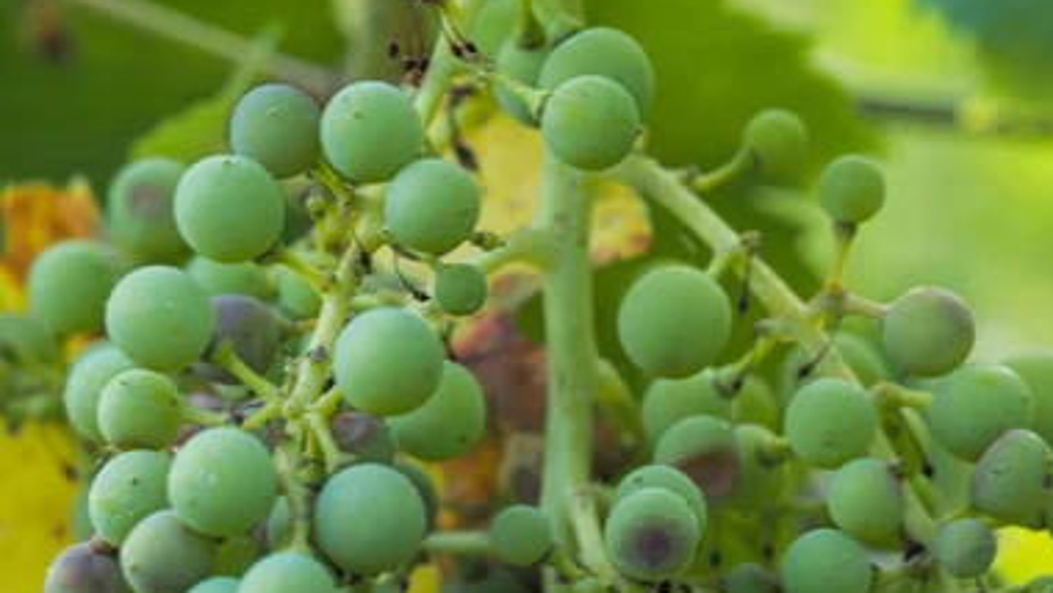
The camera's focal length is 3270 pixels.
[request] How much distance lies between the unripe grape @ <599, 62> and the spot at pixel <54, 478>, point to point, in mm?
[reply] Roughly 125 millimeters
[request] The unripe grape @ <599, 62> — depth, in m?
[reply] Roughly 0.334 meters
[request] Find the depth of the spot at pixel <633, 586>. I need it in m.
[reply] Roughly 0.324 meters
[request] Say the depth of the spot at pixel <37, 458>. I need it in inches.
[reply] Roughly 16.6 inches
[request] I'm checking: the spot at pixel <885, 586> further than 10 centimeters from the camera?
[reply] Yes
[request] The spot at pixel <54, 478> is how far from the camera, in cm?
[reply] Roughly 42.3 centimeters
